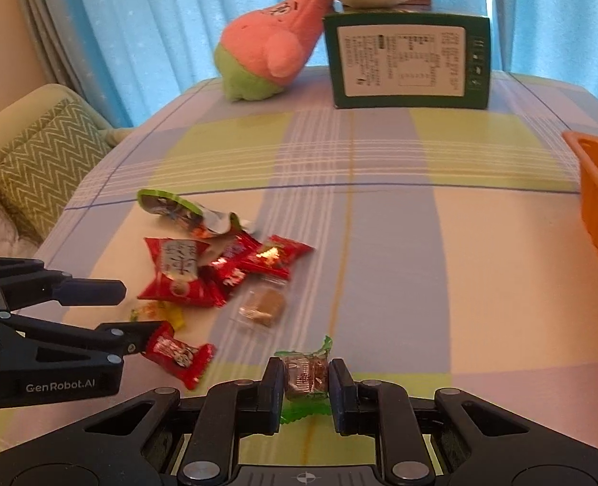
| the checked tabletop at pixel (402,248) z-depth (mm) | 248 |
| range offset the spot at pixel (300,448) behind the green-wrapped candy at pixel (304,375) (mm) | 30 |
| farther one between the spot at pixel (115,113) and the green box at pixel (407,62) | spot at pixel (115,113) |
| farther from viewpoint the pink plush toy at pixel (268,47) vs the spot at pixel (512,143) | pink plush toy at pixel (268,47) |
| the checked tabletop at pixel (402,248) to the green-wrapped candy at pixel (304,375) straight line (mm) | 147 |
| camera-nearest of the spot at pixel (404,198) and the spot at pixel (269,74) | spot at pixel (404,198) |
